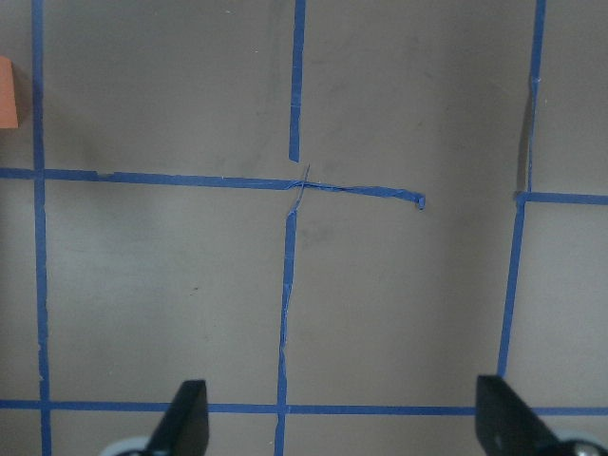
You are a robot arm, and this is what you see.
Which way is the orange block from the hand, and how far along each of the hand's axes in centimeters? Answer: Left 28.7 cm, up 16.3 cm, forward 25.4 cm.
